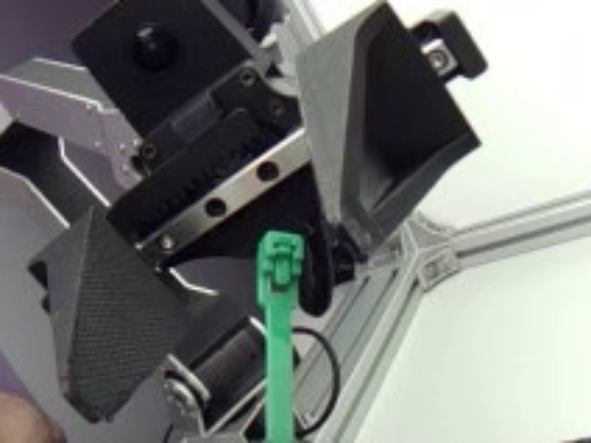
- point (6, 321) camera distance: 49.9 inches.
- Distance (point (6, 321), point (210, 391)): 40.6 inches.
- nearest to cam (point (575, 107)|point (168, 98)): Point (168, 98).
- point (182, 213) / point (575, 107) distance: 23.2 inches.
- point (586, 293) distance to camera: 21.8 inches.
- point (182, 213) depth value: 7.9 inches.
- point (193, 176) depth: 7.9 inches.
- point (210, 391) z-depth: 16.3 inches.
